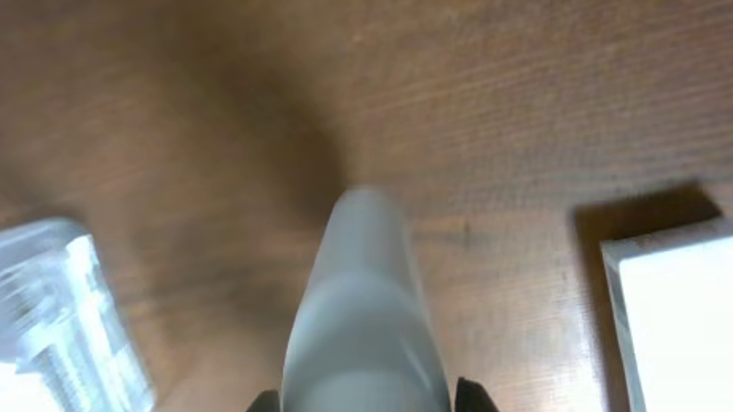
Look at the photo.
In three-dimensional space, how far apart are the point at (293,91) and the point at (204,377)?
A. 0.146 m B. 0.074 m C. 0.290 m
A

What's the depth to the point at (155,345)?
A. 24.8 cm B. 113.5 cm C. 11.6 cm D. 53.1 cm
A

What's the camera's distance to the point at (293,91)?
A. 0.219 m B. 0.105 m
A

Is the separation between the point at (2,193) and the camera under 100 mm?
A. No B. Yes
A

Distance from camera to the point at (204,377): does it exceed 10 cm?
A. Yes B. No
A

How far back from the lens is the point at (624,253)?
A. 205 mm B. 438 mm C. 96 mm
A

